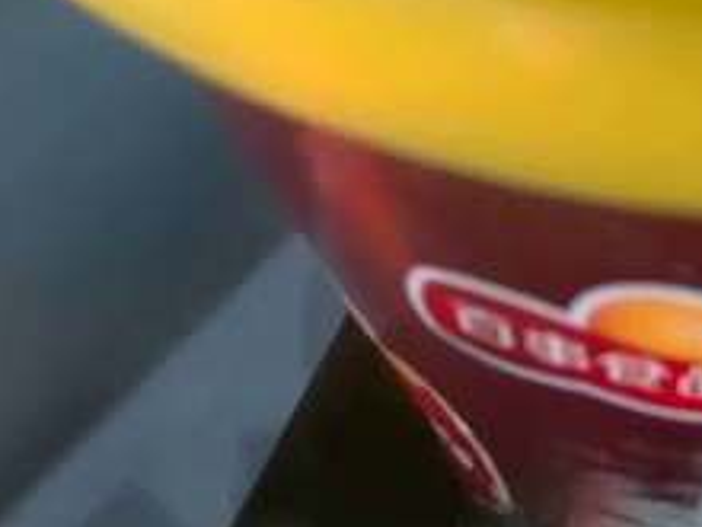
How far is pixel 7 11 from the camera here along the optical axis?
372 millimetres

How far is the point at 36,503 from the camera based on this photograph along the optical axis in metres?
0.306

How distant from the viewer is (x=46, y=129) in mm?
351

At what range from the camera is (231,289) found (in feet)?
1.031

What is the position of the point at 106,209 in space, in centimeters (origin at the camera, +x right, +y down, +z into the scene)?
(-7.0, -1.7, 33.6)

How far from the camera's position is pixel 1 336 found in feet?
1.077

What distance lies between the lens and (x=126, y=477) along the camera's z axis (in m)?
0.301

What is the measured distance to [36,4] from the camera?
1.219 ft

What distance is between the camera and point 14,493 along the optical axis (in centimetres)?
30.8

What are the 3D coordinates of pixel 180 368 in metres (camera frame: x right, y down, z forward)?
(-0.045, 0.029, 0.309)

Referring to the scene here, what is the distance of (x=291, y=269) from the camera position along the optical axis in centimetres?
31.2
